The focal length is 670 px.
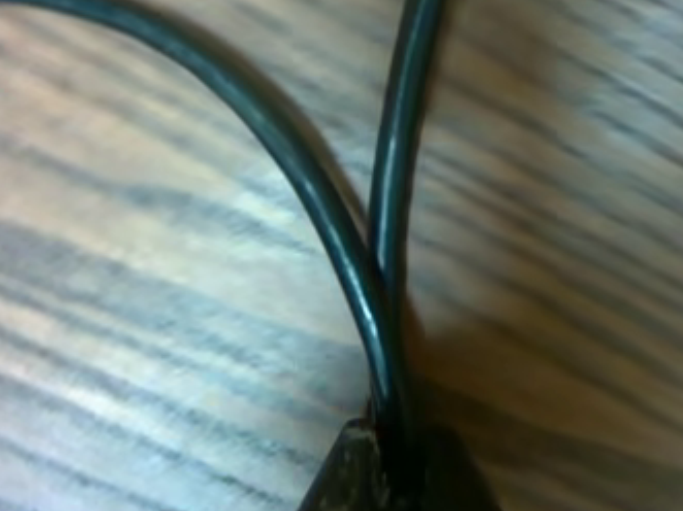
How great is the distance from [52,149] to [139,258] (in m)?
0.020

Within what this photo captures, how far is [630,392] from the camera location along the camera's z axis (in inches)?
3.66

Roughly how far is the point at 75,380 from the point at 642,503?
87 mm

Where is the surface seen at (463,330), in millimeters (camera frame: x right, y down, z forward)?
(18, 11, 96)

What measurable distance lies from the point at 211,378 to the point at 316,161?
36 millimetres

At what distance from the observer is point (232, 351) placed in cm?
10.2

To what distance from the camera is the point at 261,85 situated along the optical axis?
9.4cm

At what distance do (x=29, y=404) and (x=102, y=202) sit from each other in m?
0.034

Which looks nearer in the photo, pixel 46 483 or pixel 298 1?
pixel 298 1

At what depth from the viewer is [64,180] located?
0.102m

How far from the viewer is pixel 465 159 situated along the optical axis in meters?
0.091

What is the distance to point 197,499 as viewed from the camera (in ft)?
0.355

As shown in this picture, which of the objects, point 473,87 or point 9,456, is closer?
point 473,87

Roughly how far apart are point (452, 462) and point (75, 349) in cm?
6.0

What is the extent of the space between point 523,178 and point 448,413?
36 millimetres

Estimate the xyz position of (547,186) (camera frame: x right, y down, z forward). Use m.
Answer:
(0.029, -0.010, 0.089)

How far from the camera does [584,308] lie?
9.2 cm

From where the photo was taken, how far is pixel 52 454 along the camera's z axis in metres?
0.111

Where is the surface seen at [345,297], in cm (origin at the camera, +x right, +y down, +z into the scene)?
(0.1, 0.6, 9.4)

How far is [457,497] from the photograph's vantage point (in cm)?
7.0
